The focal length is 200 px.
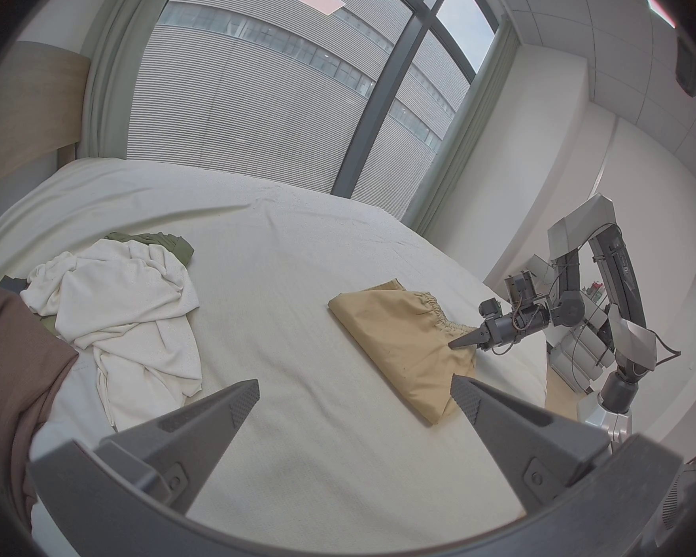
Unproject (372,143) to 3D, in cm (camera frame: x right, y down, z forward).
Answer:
(16.0, -90.2, 121.3)

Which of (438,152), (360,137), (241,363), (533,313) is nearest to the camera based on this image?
(241,363)

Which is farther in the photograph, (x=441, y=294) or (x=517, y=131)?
(x=517, y=131)

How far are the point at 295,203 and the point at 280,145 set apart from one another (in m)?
0.580

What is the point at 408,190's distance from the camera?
1.742m

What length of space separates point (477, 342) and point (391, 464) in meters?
0.252

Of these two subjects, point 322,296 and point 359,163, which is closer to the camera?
point 322,296

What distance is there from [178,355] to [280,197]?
29.35 inches

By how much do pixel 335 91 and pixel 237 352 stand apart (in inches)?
57.70

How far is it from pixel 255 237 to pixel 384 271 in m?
0.354

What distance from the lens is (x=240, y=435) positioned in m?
0.150

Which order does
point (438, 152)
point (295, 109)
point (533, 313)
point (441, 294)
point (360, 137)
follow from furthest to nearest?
point (438, 152)
point (360, 137)
point (295, 109)
point (441, 294)
point (533, 313)

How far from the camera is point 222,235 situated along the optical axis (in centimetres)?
39.7

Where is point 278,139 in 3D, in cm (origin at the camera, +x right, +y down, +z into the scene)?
(-41.1, -81.8, 102.4)

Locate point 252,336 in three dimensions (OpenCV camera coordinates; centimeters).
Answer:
(-12.4, 7.5, 24.7)

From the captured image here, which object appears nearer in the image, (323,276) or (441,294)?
(323,276)

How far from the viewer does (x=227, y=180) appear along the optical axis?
0.740m

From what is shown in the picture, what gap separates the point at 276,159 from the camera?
1.094 metres

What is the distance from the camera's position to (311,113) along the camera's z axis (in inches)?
40.11

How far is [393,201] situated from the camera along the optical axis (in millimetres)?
1736

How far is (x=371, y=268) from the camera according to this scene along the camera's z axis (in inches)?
22.11

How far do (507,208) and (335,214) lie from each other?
1.634m

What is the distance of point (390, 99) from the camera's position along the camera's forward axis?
104.8 cm
